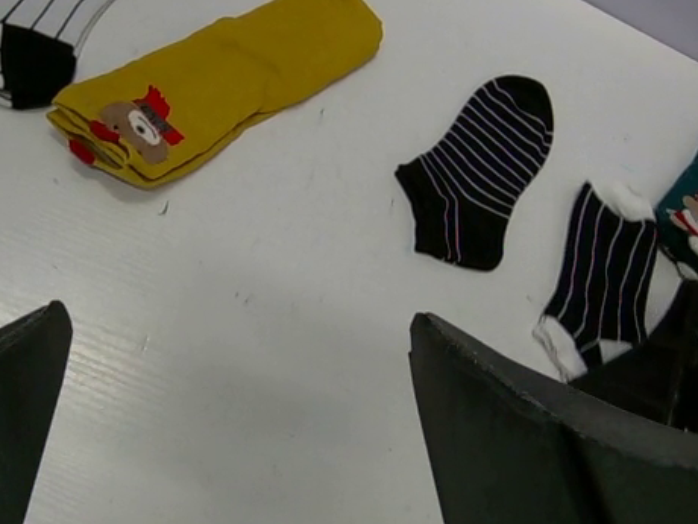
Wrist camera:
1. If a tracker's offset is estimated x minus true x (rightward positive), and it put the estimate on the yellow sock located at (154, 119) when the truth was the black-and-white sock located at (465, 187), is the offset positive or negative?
negative
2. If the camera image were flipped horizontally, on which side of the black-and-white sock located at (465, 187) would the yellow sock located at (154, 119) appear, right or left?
right
